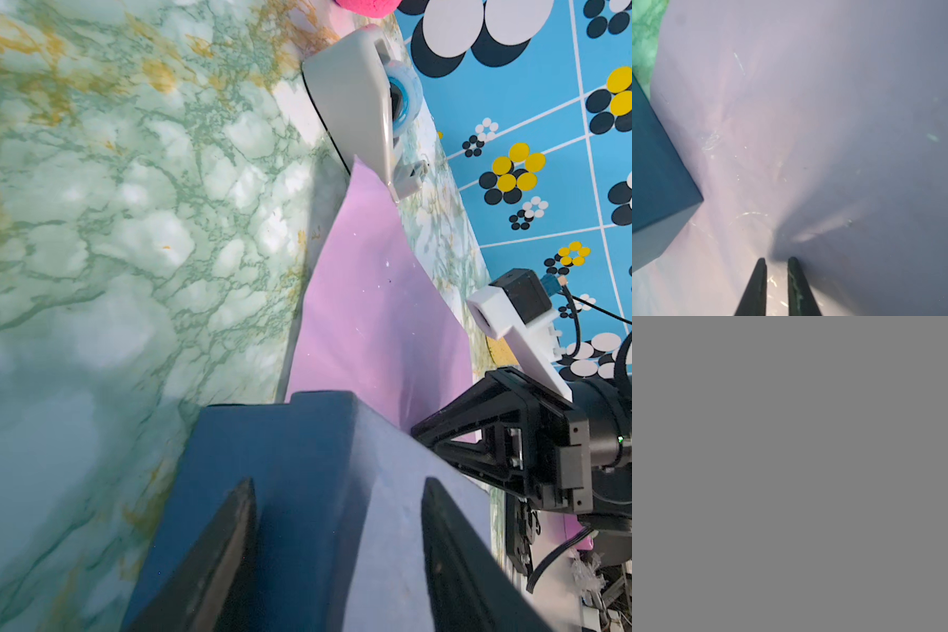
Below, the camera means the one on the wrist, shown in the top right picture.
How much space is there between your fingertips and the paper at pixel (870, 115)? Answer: 79 mm
